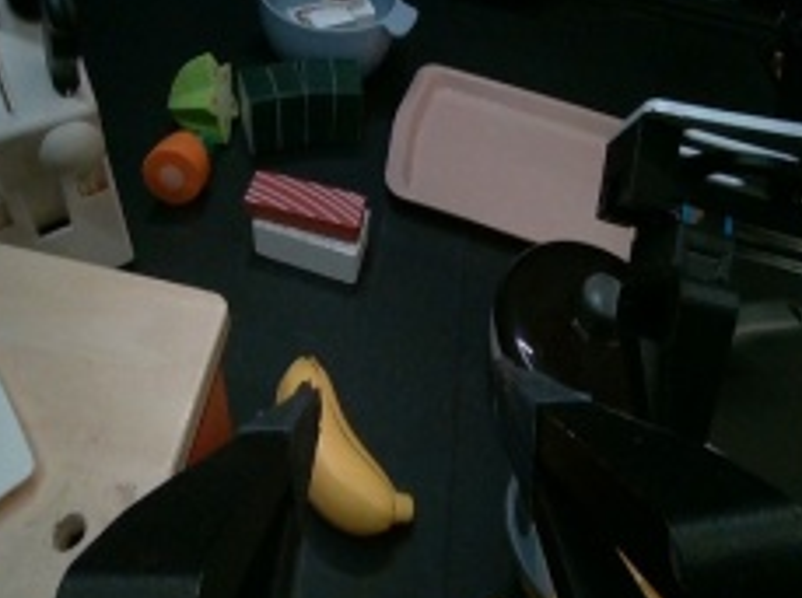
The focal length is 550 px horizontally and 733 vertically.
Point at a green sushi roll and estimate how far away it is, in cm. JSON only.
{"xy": [292, 99], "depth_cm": 41.2}
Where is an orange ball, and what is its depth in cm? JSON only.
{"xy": [176, 169], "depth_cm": 37.8}
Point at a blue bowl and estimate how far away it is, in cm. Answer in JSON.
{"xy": [323, 47], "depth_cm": 45.6}
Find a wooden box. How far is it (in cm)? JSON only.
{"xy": [54, 386], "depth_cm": 18.0}
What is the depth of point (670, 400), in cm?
17.0
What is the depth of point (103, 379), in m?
0.183
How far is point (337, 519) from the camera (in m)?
0.270
